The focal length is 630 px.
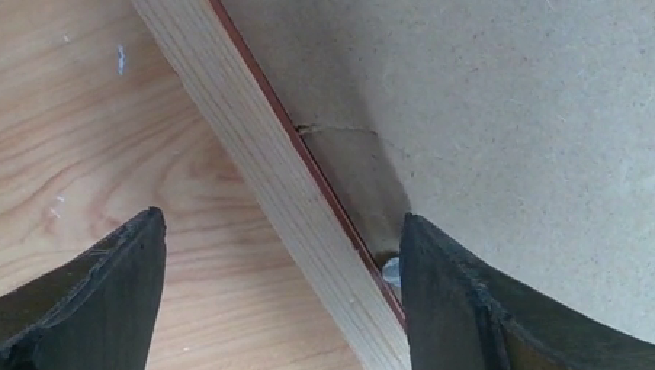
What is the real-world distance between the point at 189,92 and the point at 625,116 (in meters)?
0.102

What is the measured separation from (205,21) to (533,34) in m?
0.073

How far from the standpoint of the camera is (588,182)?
0.159 m

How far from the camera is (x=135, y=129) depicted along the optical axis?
0.154 m

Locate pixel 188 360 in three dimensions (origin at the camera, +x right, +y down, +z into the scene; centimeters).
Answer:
(-4.1, 5.2, 18.5)

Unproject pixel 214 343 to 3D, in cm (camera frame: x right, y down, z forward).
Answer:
(-3.3, 4.6, 18.2)

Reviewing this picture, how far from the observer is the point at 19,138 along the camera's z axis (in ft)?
0.505

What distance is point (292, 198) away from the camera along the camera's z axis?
0.502 ft

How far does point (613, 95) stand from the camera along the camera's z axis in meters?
0.150

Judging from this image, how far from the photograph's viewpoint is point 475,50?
14.4 cm

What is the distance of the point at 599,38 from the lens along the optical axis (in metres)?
0.144

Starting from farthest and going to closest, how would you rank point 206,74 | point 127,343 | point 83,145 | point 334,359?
point 334,359
point 83,145
point 206,74
point 127,343

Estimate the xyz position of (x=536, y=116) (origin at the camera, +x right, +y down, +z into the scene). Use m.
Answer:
(0.049, -0.016, 0.151)

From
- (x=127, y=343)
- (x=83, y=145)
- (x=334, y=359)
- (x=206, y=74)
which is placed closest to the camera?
(x=127, y=343)

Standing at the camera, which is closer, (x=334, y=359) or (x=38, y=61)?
(x=38, y=61)

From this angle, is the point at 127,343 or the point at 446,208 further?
the point at 446,208

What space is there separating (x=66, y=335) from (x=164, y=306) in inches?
3.88

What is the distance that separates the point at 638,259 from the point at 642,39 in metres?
0.058

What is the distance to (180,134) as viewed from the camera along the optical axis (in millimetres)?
154

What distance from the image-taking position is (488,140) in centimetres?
15.3

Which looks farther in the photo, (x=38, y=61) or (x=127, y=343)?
(x=38, y=61)

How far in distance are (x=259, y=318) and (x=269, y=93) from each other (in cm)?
6.9

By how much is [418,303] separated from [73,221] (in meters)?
0.094
